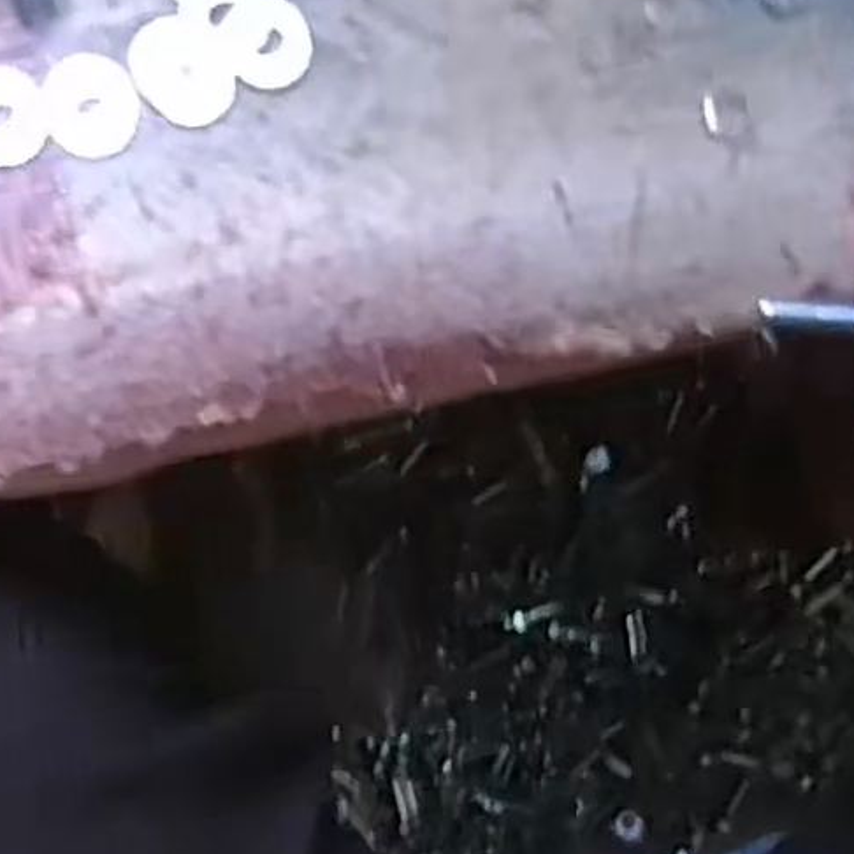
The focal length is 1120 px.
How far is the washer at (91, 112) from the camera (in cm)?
29.0
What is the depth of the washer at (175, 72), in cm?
28.9
